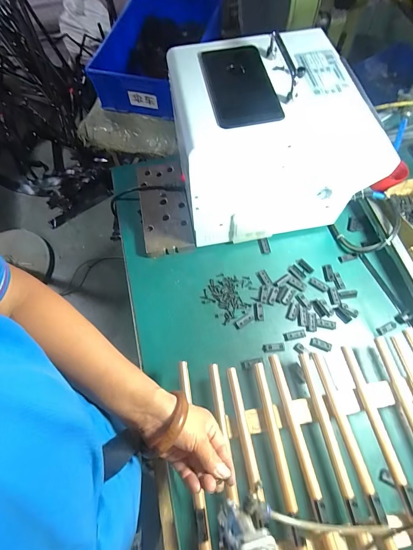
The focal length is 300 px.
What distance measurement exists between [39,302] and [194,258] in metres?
0.336

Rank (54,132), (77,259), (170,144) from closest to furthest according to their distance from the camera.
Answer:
(170,144), (77,259), (54,132)

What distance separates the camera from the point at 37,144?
1946 millimetres

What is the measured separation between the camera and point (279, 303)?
598 mm

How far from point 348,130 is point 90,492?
0.556 metres

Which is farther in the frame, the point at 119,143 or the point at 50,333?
the point at 119,143

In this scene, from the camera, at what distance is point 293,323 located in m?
0.583

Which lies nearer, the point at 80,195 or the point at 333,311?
the point at 333,311

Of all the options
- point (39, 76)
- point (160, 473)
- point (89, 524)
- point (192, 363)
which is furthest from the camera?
point (39, 76)

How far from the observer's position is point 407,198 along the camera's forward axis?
67.4cm

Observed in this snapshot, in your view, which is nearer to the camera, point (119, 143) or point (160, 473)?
point (160, 473)

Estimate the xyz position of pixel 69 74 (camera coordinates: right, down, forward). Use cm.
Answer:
(-96.4, -141.2, 208.9)

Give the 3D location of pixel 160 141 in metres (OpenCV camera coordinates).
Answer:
(-0.167, -0.484, 1.085)

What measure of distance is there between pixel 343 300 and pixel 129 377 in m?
0.433

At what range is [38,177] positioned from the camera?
6.050 feet

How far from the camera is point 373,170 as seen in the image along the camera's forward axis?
0.516 m

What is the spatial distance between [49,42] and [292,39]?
6.676ft

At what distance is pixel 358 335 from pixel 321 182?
0.948 feet

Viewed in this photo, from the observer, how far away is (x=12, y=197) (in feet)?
6.113

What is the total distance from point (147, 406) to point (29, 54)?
8.193ft

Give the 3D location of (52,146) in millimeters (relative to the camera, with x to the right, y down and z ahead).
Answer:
(-1006, -841, 1955)

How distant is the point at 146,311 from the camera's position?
612 millimetres

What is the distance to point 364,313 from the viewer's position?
589mm
